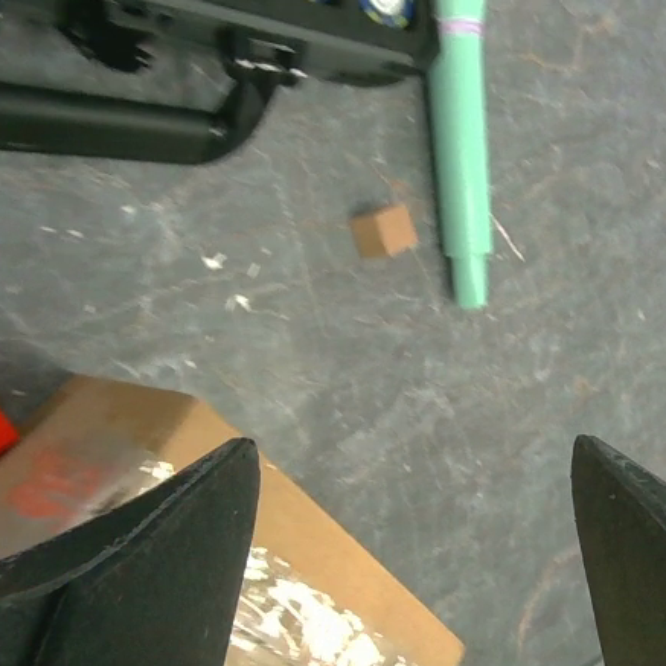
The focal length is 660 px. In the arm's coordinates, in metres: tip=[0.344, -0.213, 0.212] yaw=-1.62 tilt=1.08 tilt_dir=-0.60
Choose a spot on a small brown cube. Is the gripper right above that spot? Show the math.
Small brown cube: at (384, 235)
Spot straight below the gripper: (94, 400)
Gap right in the picture ≈ 0.149 m
Gap up in the picture ≈ 0.085 m
Picture right, in the arm's axes = (cos(yaw), sin(yaw)) = (cos(-1.62), sin(-1.62)) = (-0.049, -0.999)
Picture up, in the arm's axes = (-sin(yaw), cos(yaw)) = (0.999, -0.049)
Move = gap right × picture right + gap up × picture up = 0.149 × (-0.049, -0.999) + 0.085 × (0.999, -0.049) = (0.078, -0.153) m
New position = tip + move = (0.344, -0.213) + (0.078, -0.153) = (0.422, -0.366) m
Length of the move = √(0.078² + (-0.153)²) = 0.172 m
Lined up (within 0.02 m)? 0.172 ≥ 0.02, so no
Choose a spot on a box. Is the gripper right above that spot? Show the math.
Box: at (116, 433)
Spot straight below the gripper: (94, 400)
Gap right in the picture ≈ -0.023 m (measured in the arm's xy plane; from this camera angle, the point appears right of the landing spot)
Gap up in the picture ≈ -0.005 m
Picture right, in the arm's axes = (cos(yaw), sin(yaw)) = (cos(-1.62), sin(-1.62)) = (-0.049, -0.999)
Picture up, in the arm's axes = (-sin(yaw), cos(yaw)) = (0.999, -0.049)
Move = gap right × picture right + gap up × picture up = -0.023 × (-0.049, -0.999) + (-0.005) × (0.999, -0.049) = (-0.004, 0.023) m
New position = tip + move = (0.344, -0.213) + (-0.004, 0.023) = (0.340, -0.190) m
Length of the move = √((-0.004)² + 0.023²) = 0.023 m
Lined up (within 0.02 m)? 0.023 ≥ 0.02, so no
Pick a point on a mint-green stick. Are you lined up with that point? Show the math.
Mint-green stick: at (456, 75)
Spot straight below the gripper: (94, 400)
Gap right in the picture ≈ 0.200 m
Gap up in the picture ≈ 0.188 m
Picture right, in the arm's axes = (cos(yaw), sin(yaw)) = (cos(-1.62), sin(-1.62)) = (-0.049, -0.999)
Picture up, in the arm's axes = (-sin(yaw), cos(yaw)) = (0.999, -0.049)
Move = gap right × picture right + gap up × picture up = 0.200 × (-0.049, -0.999) + 0.188 × (0.999, -0.049) = (0.178, -0.209) m
New position = tip + move = (0.344, -0.213) + (0.178, -0.209) = (0.522, -0.422) m
Length of the move = √(0.178² + (-0.209)²) = 0.275 m
Lined up (within 0.02 m)? 0.275 ≥ 0.02, so no
